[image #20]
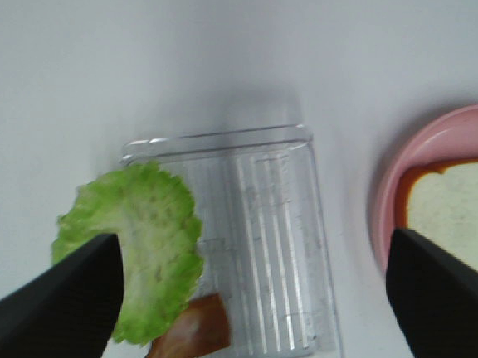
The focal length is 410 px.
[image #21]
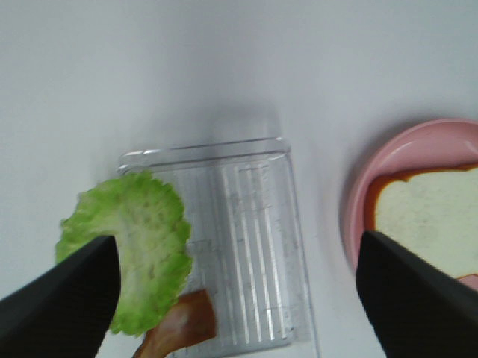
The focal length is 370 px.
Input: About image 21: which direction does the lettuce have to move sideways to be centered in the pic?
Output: right
